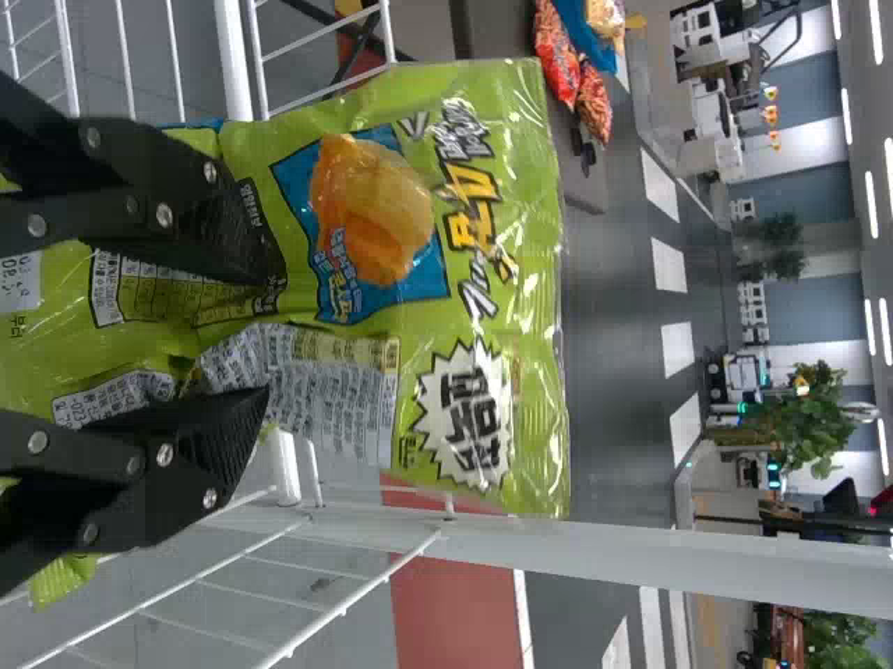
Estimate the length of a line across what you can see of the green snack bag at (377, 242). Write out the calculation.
Real size ≈ 12.9 cm
Opposite edges: (373, 81), (383, 467)
Size in pixels = √((383 − 373)² + (467 − 81)²) = 386 px
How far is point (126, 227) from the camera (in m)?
0.118
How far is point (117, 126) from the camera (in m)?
0.115
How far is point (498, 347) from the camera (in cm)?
18.1
